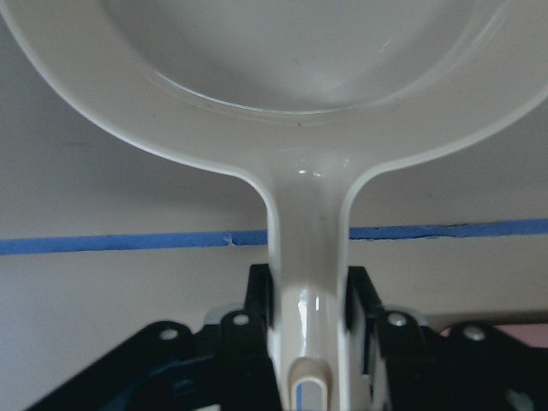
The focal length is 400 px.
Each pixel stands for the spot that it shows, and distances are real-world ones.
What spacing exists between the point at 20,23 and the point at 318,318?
15.1cm

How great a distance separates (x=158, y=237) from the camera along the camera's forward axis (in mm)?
224

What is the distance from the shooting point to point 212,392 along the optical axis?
0.10 meters

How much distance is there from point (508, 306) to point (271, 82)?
20.6 cm

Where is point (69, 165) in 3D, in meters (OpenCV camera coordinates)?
(-0.109, -0.020, 0.207)

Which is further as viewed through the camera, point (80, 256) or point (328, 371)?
point (80, 256)

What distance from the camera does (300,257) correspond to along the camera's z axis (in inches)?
6.03

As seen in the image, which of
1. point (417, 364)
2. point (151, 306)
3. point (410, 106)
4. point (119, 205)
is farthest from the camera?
point (151, 306)

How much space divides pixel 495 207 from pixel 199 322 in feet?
0.62

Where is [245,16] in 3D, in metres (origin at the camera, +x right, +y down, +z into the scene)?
(-0.015, -0.084, 0.178)

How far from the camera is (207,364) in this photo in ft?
0.32

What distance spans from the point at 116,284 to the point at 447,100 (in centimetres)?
20.0

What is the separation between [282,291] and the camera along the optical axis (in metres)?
0.15

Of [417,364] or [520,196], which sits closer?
[417,364]

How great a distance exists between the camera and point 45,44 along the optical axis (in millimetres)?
143

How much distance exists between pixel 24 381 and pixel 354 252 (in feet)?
0.73

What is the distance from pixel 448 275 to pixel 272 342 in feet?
0.47

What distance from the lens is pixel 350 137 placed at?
170 mm

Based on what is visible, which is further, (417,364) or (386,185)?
(386,185)

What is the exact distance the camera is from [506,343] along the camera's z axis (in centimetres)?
9.8

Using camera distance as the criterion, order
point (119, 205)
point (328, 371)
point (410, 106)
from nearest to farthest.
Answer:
point (328, 371)
point (410, 106)
point (119, 205)

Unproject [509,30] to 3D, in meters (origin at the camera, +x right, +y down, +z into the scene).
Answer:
(0.096, -0.072, 0.163)

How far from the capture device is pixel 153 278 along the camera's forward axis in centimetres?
23.2
